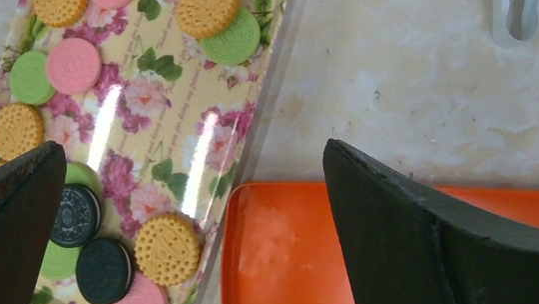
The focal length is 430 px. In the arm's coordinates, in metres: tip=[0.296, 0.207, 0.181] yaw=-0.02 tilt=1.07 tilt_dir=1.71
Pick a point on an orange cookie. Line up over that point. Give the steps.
Orange cookie: pixel (210, 2)
Going straight down, the gripper lands at: (260, 158)
Offset right in the picture ≈ -0.030 m
Offset up in the picture ≈ 0.108 m
Picture right, in the arm's axes = (cos(yaw), sin(yaw)) = (cos(-0.02), sin(-0.02)) = (1.000, -0.020)
Picture up, in the arm's axes = (-sin(yaw), cos(yaw)) = (0.020, 1.000)
Move = offset right × picture right + offset up × picture up = -0.030 × (1.000, -0.020) + 0.108 × (0.020, 1.000) = (-0.028, 0.109) m
New position = tip + move = (0.296, 0.207) + (-0.028, 0.109) = (0.268, 0.316) m
Length of the move = √((-0.028)² + 0.109²) = 0.113 m
Lined up already (within 0.02 m)? 0.113 ≥ 0.02, so no
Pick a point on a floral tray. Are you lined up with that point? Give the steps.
Floral tray: pixel (154, 129)
Going straight down, the gripper lands at: (260, 158)
Offset right in the picture ≈ -0.079 m
Offset up in the picture ≈ 0.021 m
Picture right, in the arm's axes = (cos(yaw), sin(yaw)) = (cos(-0.02), sin(-0.02)) = (1.000, -0.020)
Picture up, in the arm's axes = (-sin(yaw), cos(yaw)) = (0.020, 1.000)
Move = offset right × picture right + offset up × picture up = -0.079 × (1.000, -0.020) + 0.021 × (0.020, 1.000) = (-0.079, 0.023) m
New position = tip + move = (0.296, 0.207) + (-0.079, 0.023) = (0.217, 0.230) m
Length of the move = √((-0.079)² + 0.023²) = 0.082 m
Lined up (within 0.02 m)? 0.082 ≥ 0.02, so no
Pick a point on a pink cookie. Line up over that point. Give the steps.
Pink cookie: pixel (74, 62)
Going straight down, the gripper lands at: (260, 158)
Offset right in the picture ≈ -0.143 m
Offset up in the picture ≈ 0.074 m
Picture right, in the arm's axes = (cos(yaw), sin(yaw)) = (cos(-0.02), sin(-0.02)) = (1.000, -0.020)
Picture up, in the arm's axes = (-sin(yaw), cos(yaw)) = (0.020, 1.000)
Move = offset right × picture right + offset up × picture up = -0.143 × (1.000, -0.020) + 0.074 × (0.020, 1.000) = (-0.142, 0.077) m
New position = tip + move = (0.296, 0.207) + (-0.142, 0.077) = (0.154, 0.284) m
Length of the move = √((-0.142)² + 0.077²) = 0.162 m
Lined up already (within 0.02 m)? 0.162 ≥ 0.02, so no
